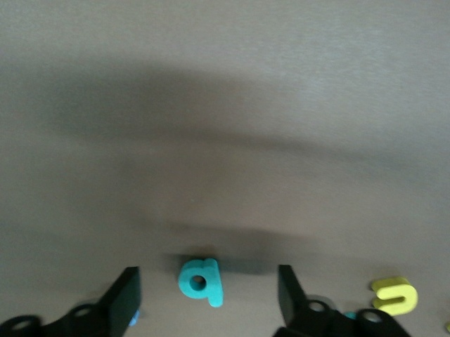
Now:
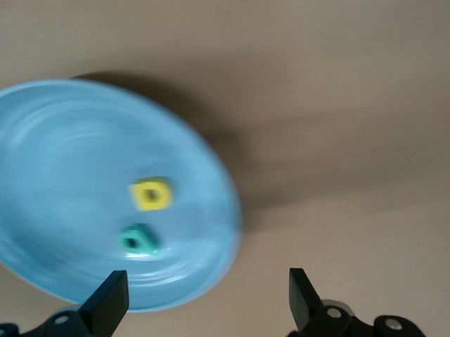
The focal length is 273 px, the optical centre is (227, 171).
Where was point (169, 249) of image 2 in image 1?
out of view
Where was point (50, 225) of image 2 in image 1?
out of view
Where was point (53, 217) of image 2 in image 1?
out of view
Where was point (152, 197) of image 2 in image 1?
out of view
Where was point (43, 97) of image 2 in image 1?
out of view
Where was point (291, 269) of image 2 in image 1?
on the gripper
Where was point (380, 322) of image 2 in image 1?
on the gripper
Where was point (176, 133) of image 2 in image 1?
out of view
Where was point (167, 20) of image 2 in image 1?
out of view
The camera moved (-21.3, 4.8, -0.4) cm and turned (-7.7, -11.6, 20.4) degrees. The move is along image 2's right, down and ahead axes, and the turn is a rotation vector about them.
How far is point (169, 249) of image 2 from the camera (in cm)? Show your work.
In image 1: out of view, so can't triangulate
Depth ~ 22.9 cm
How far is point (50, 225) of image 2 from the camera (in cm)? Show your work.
In image 1: out of view, so can't triangulate
Depth ~ 22.3 cm
